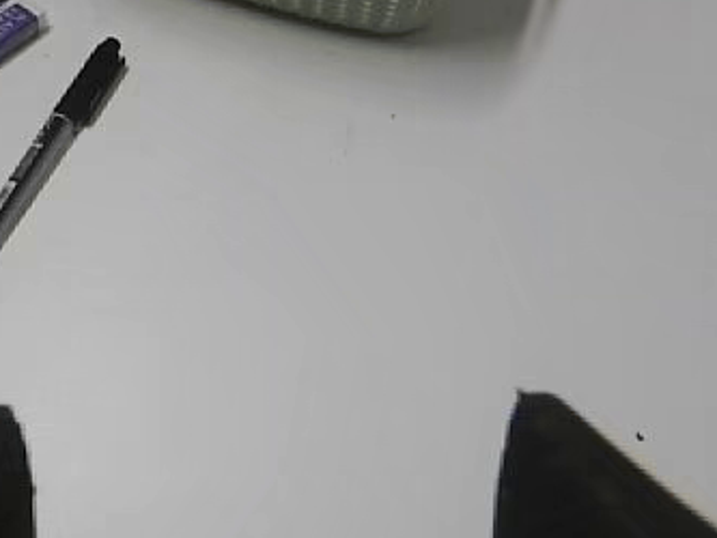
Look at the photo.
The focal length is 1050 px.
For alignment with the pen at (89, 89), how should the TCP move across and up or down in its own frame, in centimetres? Go 6.7 cm to the left and 3.9 cm down.
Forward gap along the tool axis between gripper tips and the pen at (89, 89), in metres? Around 0.317 m forward.
